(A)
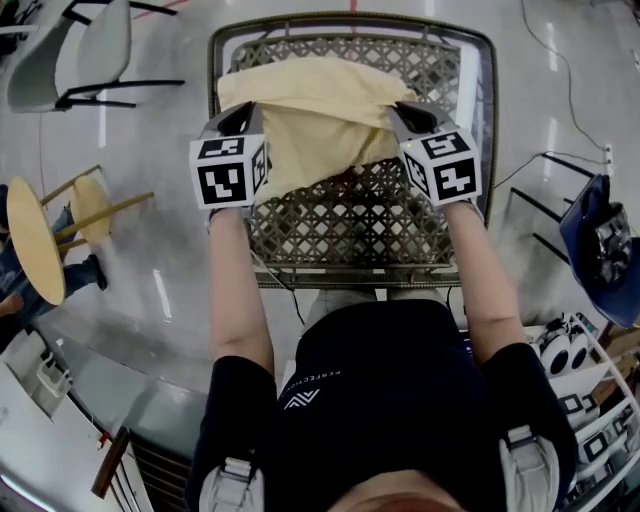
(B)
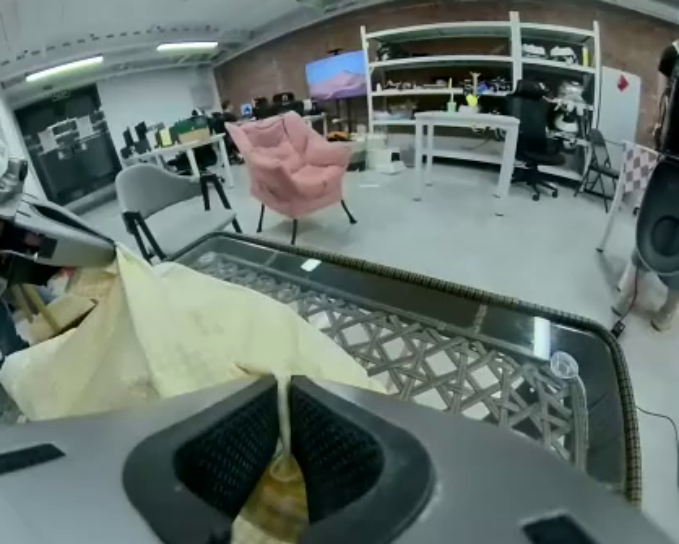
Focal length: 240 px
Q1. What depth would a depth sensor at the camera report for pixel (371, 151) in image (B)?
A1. 315 centimetres

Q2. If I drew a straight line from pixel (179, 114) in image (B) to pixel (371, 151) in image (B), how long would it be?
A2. 449 centimetres

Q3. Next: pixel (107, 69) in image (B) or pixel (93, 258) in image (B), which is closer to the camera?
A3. pixel (93, 258) in image (B)

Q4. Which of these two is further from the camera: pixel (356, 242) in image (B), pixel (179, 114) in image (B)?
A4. pixel (179, 114) in image (B)

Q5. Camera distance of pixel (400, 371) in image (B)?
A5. 22 centimetres

